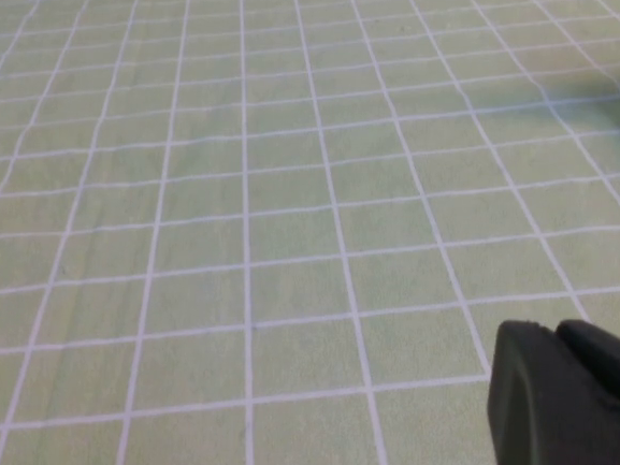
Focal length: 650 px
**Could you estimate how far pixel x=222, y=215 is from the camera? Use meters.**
0.37 meters

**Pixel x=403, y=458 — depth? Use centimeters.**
25 centimeters

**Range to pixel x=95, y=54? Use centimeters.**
53 centimeters

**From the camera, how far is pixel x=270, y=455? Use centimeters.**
25 centimeters

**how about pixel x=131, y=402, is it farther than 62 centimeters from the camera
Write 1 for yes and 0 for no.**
0

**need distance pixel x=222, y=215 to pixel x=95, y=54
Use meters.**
0.24 meters

